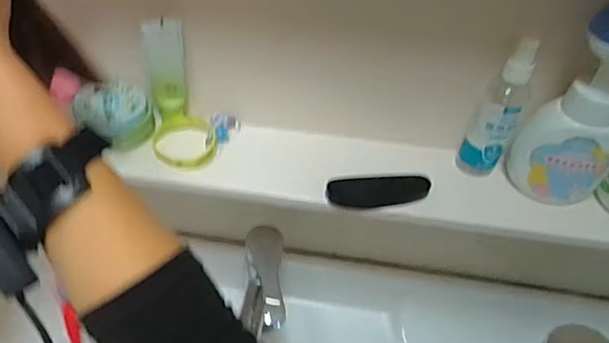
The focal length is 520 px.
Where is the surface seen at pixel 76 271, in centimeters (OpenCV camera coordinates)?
(-12.7, 5.6, 27.5)

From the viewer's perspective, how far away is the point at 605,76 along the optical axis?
453 mm

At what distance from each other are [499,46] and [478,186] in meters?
0.134

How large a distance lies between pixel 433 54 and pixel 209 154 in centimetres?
24.4

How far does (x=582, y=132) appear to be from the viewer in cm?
46.7

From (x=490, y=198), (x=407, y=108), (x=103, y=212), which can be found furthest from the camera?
(x=407, y=108)

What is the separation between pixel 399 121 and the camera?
0.595 meters

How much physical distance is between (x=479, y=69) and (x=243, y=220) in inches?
13.09

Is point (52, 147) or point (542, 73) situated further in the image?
point (542, 73)

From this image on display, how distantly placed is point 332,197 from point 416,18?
0.204 meters

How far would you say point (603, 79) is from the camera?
45.5 centimetres

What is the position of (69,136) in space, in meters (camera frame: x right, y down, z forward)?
(-0.135, -0.020, 0.288)

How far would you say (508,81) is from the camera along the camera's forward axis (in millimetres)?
480

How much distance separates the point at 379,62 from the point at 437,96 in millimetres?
85

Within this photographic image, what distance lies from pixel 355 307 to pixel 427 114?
325 millimetres

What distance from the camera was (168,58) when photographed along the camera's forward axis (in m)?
0.502

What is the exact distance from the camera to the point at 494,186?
52.6 cm

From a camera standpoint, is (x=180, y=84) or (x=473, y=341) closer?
(x=180, y=84)

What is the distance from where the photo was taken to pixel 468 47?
0.507m

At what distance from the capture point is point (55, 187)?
276 mm

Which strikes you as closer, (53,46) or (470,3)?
(53,46)

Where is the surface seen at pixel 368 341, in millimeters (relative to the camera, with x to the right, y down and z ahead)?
(90, 241, 734)

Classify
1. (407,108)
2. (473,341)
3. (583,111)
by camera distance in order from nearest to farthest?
(583,111) → (407,108) → (473,341)
